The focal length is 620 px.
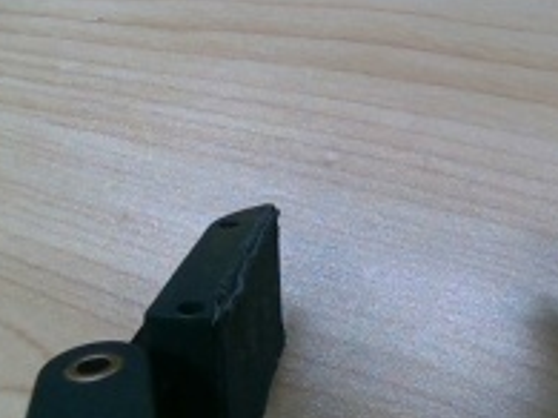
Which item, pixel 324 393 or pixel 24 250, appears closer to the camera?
pixel 324 393

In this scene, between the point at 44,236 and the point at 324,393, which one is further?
the point at 44,236

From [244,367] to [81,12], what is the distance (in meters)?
0.11

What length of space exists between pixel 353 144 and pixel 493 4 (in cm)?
5.4

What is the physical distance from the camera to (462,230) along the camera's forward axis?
0.11 metres

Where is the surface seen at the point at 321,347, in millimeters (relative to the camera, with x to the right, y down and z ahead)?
(8, 24, 105)

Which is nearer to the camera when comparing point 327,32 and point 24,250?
point 24,250

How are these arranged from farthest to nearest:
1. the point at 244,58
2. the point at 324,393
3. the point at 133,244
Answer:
the point at 244,58
the point at 133,244
the point at 324,393

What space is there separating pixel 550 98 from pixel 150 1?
3.79 inches

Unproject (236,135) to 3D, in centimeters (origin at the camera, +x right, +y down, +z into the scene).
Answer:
(-0.8, -1.5, 13.2)

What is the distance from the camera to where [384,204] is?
11.9 cm

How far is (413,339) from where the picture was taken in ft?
0.34

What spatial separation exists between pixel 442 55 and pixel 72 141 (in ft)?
0.27

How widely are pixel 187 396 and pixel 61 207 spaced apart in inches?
2.73

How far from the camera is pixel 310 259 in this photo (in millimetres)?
115

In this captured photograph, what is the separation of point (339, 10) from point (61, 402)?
0.12m

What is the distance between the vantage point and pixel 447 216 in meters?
0.12

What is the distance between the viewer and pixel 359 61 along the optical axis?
0.458 ft

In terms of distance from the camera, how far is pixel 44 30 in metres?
0.15

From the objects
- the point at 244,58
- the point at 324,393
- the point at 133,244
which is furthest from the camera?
the point at 244,58

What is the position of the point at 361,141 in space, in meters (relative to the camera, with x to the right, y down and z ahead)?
(0.017, -0.014, 0.128)

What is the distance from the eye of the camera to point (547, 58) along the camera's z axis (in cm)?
13.4

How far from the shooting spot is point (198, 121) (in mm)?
135
